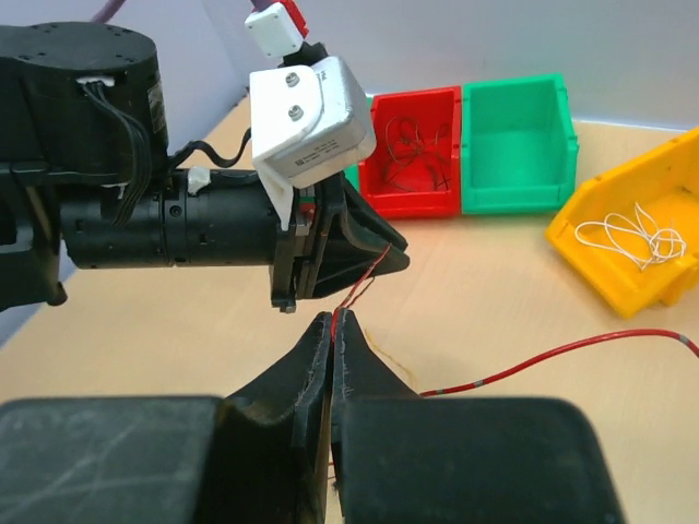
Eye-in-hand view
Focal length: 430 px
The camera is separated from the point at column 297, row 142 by seventeen centimetres.
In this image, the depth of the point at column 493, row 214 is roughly fifty-two centimetres.
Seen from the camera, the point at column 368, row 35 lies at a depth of sixty-six centimetres.
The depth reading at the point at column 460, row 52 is sixty-one centimetres.
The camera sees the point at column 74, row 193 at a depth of twenty-one centimetres.
